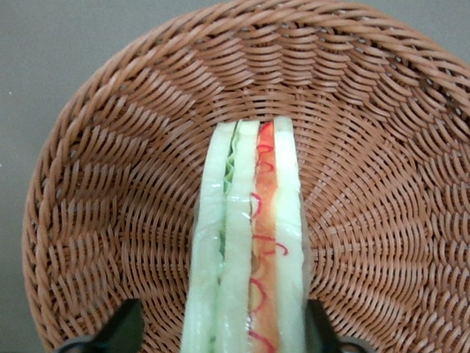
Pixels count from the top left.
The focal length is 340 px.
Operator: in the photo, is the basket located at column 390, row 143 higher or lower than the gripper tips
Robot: higher
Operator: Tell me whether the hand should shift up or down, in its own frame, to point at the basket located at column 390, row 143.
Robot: up
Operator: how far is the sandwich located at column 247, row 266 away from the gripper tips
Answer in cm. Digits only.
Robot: 3.4
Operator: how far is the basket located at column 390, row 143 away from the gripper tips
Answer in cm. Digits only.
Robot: 14.8
